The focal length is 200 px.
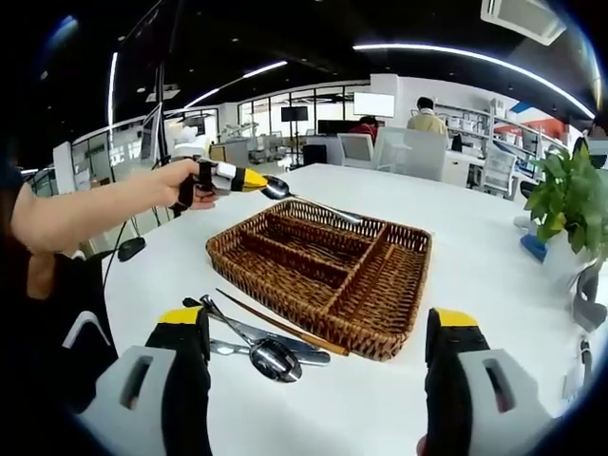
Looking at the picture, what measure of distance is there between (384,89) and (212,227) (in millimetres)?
5100

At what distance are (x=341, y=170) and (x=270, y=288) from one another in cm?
89.2

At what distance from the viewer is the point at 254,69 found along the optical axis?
11.900 feet

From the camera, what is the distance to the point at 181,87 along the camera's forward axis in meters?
3.494

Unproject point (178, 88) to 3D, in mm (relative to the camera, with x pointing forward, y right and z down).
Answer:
(3447, -3534, -3446)

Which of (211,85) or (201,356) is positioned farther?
(211,85)

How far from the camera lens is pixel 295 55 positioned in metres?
3.026

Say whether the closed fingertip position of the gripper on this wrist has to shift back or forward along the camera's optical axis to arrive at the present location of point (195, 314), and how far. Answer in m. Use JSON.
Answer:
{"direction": "back", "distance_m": 0.041}

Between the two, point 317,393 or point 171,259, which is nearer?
point 317,393

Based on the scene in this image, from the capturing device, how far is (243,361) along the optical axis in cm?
18.6

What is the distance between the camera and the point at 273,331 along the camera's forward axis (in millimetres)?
231

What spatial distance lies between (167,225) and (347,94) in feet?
18.213

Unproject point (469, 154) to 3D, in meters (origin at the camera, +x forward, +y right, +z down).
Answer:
(2.952, 3.088, -1.336)

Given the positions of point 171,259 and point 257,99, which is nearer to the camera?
point 171,259

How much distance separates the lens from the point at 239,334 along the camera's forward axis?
0.723 feet

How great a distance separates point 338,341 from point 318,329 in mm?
28

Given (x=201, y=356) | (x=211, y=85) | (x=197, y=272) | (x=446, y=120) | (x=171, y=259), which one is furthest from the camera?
(x=211, y=85)

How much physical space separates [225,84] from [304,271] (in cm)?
586.0

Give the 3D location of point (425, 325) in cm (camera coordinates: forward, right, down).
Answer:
(21.8, 15.1, 14.2)

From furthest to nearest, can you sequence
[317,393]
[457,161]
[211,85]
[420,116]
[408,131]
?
[211,85], [457,161], [420,116], [408,131], [317,393]

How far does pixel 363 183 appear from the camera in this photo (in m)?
0.801

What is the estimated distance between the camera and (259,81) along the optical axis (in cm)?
448.0

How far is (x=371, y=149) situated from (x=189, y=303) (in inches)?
76.17

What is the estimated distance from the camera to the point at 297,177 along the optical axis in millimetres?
913

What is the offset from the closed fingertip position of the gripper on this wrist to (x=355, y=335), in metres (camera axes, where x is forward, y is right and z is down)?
(0.056, 0.032, 0.065)

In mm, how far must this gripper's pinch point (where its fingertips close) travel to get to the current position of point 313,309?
88

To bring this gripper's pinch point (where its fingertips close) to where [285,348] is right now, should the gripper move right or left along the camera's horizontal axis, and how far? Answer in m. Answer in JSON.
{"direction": "left", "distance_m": 0.046}
